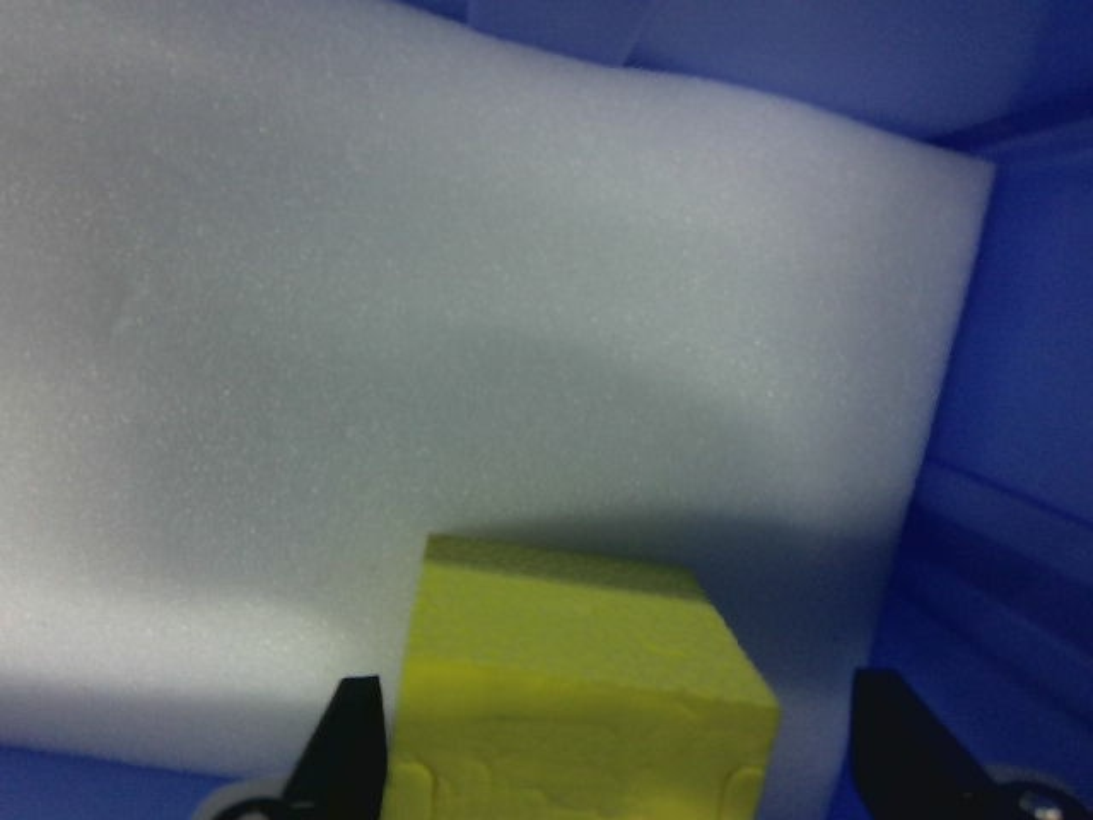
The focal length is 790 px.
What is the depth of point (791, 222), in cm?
17.4
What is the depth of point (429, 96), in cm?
16.2
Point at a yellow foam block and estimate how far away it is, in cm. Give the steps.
Location: (578, 687)
Edge pixels: (403, 677), (776, 721)
Size in pixels = √((776 - 403)² + (721 - 677)²) = 376 px
Real size ≈ 6.3 cm
Distance = focal length × real size / size in pixels = 790 × 6.3 / 376 = 13.2 cm
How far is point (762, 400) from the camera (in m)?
0.180
